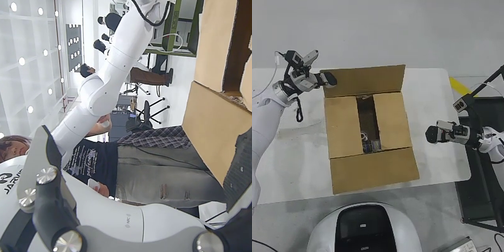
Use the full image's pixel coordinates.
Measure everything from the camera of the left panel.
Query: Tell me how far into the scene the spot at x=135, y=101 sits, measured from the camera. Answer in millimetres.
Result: The camera is 4405 millimetres from the spot at x=135, y=101.
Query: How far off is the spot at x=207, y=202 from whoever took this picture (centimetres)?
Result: Around 88 centimetres.
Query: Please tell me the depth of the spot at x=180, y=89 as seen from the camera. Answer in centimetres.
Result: It's roughly 262 centimetres from the lens.
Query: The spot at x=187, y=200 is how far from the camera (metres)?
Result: Maybe 0.87 metres.
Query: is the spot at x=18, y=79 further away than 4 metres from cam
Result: yep
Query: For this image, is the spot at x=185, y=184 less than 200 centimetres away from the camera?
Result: yep
